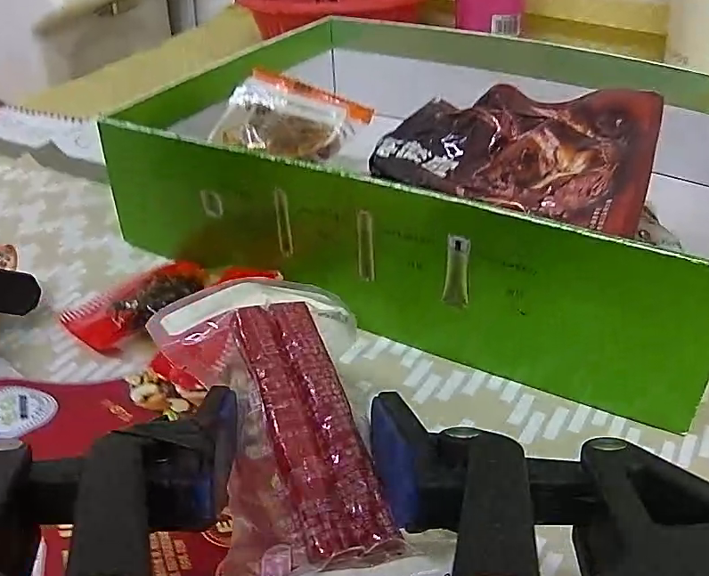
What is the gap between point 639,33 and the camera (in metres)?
0.538

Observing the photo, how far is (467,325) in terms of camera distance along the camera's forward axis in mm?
234

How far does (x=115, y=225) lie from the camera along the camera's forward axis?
344 millimetres

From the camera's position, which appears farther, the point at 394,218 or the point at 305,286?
the point at 305,286

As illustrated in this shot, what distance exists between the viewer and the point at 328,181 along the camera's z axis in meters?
0.232

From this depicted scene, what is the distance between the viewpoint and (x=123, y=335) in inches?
10.31

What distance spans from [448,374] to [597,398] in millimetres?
56

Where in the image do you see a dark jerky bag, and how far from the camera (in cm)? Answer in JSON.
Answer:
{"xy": [525, 158], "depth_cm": 25.0}

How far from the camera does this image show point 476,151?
261 mm

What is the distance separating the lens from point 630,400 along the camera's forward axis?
21.4 centimetres

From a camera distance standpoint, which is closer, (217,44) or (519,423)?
(519,423)

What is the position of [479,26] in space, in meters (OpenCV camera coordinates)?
(0.112, -0.225, 0.540)

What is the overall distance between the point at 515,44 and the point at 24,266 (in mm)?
306

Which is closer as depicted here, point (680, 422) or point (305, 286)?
point (680, 422)

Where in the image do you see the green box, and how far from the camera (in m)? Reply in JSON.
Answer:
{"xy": [481, 283], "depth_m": 0.221}

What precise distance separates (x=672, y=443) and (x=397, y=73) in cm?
30.3

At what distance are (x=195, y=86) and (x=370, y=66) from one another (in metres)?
0.141

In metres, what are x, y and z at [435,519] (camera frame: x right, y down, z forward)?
(0.012, 0.035, 0.095)

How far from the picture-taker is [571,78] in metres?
0.365
